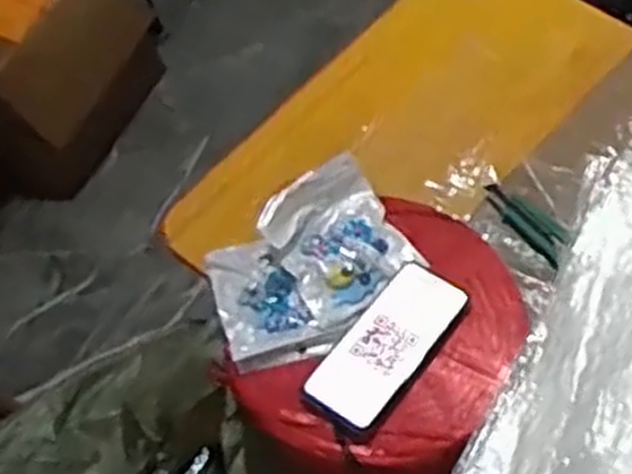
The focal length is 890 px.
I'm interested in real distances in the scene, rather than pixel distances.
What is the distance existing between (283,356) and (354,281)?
96mm

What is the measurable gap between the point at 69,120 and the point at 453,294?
57.92 inches

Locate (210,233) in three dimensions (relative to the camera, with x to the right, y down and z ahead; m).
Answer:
(-0.119, -0.002, 1.118)

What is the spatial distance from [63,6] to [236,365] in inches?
52.85

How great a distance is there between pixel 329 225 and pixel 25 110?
130.0 centimetres

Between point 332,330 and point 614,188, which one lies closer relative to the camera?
point 614,188

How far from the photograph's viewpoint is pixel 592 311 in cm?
59.0

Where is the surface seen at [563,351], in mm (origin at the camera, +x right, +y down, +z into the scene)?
(167, 77, 577)

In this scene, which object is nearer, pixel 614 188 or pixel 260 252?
pixel 614 188

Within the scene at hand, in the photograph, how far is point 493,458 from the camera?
54.9 centimetres

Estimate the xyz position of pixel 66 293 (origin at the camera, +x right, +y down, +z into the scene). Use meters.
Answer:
(-0.498, 0.123, 1.974)

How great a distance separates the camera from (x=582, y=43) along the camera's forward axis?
1.15 meters

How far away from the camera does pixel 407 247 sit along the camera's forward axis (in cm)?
86.5

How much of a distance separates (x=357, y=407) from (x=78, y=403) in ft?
1.51

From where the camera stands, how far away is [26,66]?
1.96 metres

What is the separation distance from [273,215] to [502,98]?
1.372 feet

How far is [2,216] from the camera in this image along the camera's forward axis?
2159 millimetres

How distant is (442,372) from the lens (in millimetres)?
787

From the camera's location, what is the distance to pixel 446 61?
119.1 centimetres

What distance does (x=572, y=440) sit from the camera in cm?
54.9
